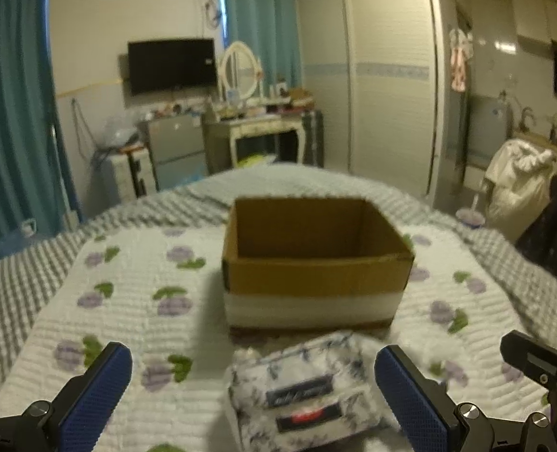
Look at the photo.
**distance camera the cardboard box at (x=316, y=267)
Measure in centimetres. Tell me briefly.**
From the viewpoint of this photo, the cardboard box at (x=316, y=267) is 29.9 cm away.

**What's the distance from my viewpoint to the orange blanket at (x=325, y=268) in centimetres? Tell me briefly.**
This photo doesn't show any orange blanket.

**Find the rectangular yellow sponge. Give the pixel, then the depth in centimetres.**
I can't spot any rectangular yellow sponge.

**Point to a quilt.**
(x=138, y=420)

